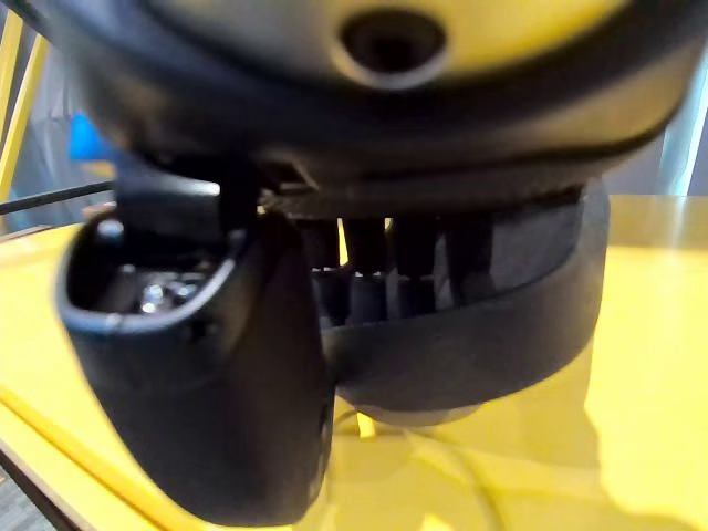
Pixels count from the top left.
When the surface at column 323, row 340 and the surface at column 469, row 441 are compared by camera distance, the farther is the surface at column 469, row 441.
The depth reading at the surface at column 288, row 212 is 3 inches.
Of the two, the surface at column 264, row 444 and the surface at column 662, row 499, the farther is the surface at column 662, row 499.
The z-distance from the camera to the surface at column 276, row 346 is 2 inches.
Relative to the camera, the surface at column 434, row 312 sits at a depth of 3 inches.
